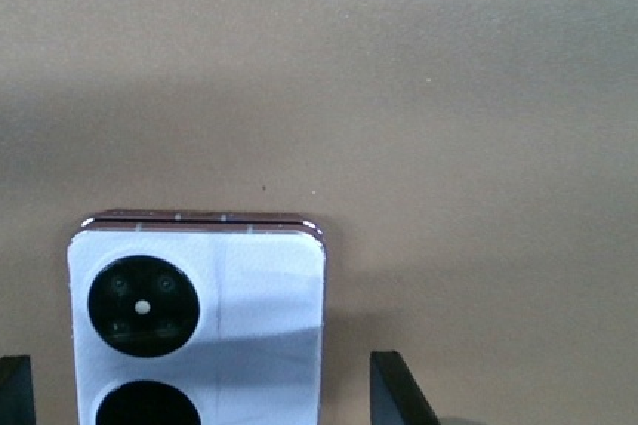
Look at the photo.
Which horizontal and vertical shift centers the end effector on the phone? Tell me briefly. Approximately 0.1 cm to the left and 1.5 cm up.
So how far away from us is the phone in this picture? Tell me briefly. Estimated at 16.0 cm.
